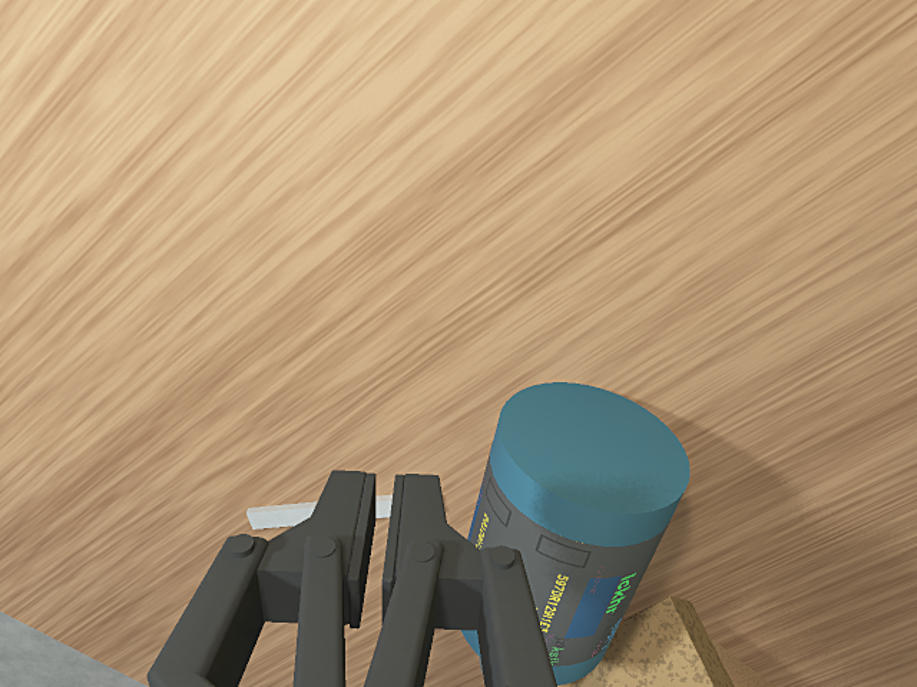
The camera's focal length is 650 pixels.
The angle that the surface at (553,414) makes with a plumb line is 0°.
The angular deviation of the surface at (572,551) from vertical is 77°.
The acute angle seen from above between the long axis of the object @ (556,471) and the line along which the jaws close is 84°.
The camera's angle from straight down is 32°.
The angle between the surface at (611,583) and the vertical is 73°.
